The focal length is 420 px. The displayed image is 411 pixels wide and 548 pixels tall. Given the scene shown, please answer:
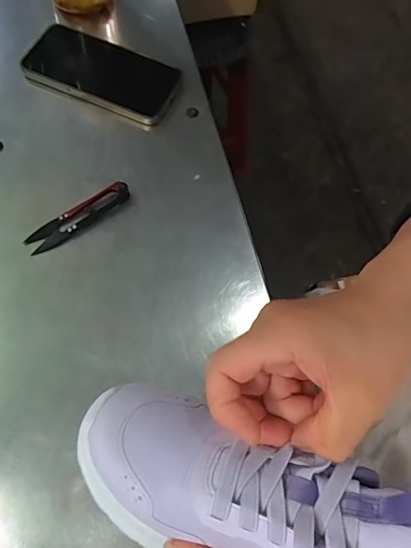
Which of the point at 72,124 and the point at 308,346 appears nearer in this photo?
the point at 308,346

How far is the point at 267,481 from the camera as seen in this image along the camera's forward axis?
205 millimetres

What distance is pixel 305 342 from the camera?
197 mm

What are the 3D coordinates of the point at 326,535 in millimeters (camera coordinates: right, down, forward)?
(53, 116, 185)

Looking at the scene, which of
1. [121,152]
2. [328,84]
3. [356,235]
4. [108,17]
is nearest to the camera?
[121,152]

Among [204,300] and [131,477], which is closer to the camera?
[131,477]

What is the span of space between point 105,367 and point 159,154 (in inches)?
8.53

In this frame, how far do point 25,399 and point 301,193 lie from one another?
1060 mm

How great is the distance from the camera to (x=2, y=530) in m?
0.288

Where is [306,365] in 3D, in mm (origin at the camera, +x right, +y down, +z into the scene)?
(48, 44, 199)

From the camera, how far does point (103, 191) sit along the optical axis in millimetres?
392

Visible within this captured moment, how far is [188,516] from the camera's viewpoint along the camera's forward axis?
7.97 inches

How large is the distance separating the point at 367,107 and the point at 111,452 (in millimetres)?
1365

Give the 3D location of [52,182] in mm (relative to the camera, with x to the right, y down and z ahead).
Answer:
(-144, -86, 398)

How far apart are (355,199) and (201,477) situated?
3.806 feet

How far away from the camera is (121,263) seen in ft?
1.226

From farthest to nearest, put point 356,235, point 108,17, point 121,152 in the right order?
point 356,235, point 108,17, point 121,152

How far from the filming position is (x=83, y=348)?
0.341 metres

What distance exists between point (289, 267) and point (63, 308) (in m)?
0.859

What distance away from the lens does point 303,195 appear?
4.056 ft

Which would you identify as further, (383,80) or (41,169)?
(383,80)

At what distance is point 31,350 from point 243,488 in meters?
0.211

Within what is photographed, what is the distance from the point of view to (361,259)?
45.75 inches
